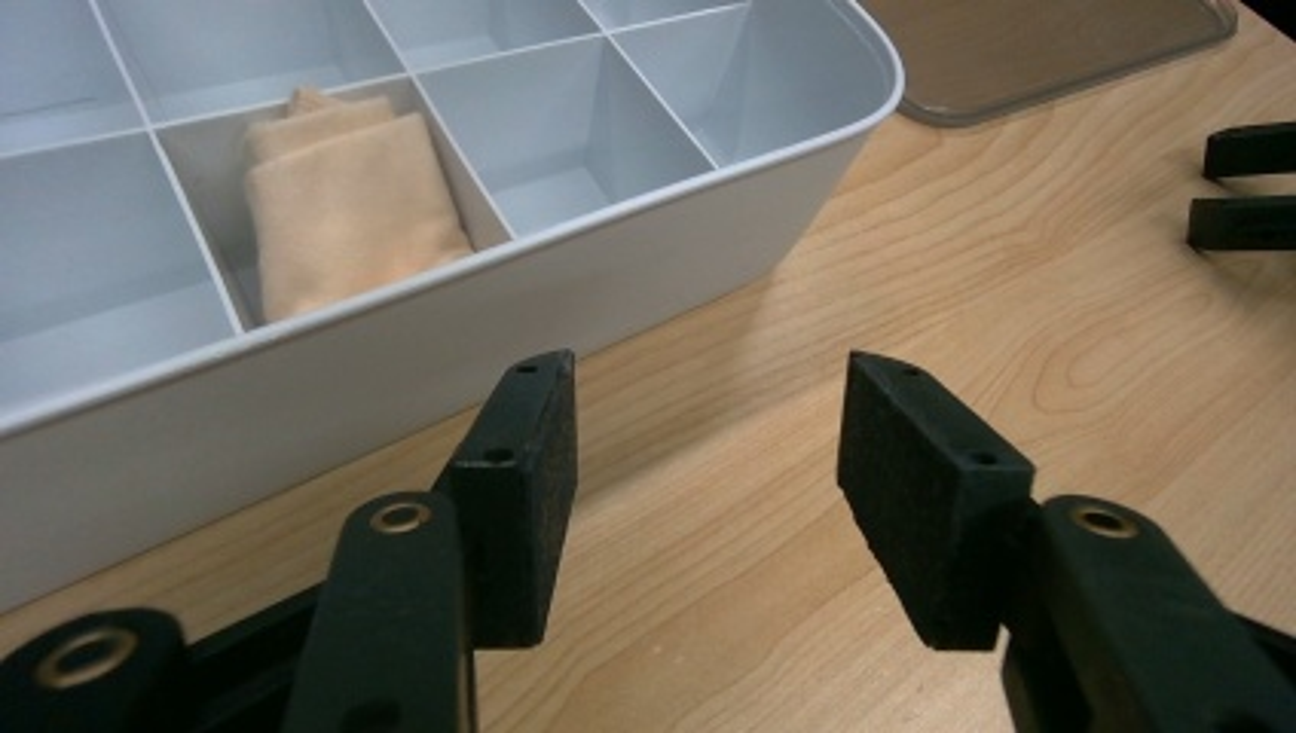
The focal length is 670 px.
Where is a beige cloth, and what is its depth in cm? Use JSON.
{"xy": [349, 193], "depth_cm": 16.0}
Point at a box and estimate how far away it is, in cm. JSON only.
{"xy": [649, 126], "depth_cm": 20.0}
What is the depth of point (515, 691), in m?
0.162
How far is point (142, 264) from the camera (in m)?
0.177
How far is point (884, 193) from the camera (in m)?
0.279
